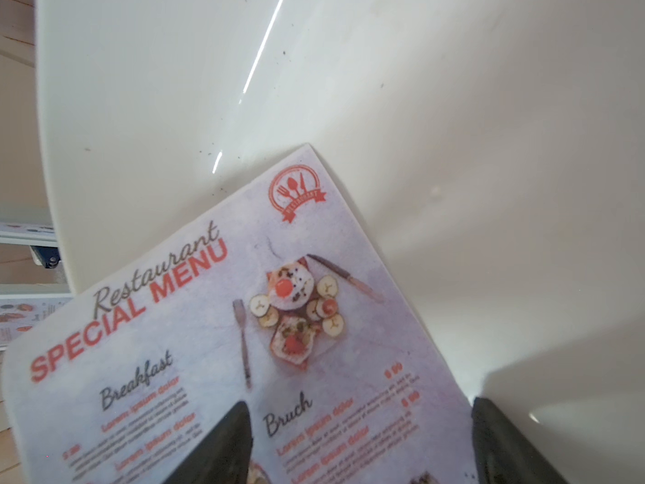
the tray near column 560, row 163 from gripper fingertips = 0.086 m
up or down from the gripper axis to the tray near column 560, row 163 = up
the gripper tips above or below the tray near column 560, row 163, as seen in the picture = below
